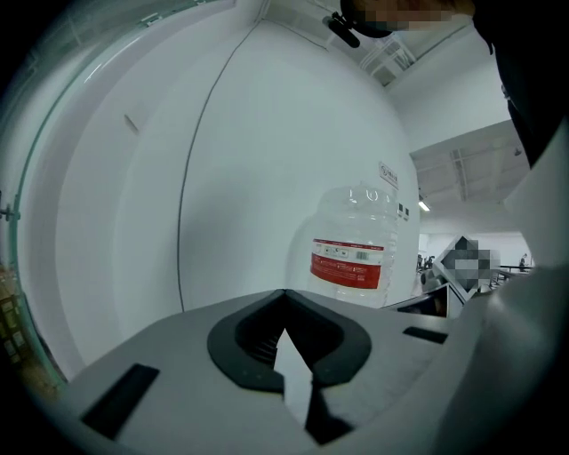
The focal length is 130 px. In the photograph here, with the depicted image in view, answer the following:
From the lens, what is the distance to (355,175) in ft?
1.990

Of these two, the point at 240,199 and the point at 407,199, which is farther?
the point at 407,199

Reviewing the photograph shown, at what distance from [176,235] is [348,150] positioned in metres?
0.816

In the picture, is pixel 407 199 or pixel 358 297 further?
pixel 407 199

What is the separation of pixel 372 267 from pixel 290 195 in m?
0.338

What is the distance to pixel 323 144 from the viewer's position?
0.545 meters

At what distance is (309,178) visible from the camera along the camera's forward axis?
0.505 m

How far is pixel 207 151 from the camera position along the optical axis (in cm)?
37.7

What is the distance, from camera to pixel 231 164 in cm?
40.4

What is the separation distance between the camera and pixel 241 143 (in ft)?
1.371

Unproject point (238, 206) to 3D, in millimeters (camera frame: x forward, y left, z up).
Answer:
(407, 143, 62)

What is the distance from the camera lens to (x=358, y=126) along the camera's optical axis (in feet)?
2.168

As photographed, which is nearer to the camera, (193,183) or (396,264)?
(193,183)

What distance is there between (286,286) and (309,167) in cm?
46.2

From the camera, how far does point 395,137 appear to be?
0.859m

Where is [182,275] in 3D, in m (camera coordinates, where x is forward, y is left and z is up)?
(0.335, 0.305, -0.147)

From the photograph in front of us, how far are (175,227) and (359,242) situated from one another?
1.638 ft

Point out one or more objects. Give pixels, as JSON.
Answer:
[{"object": "big clear water bottle", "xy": [351, 259]}]
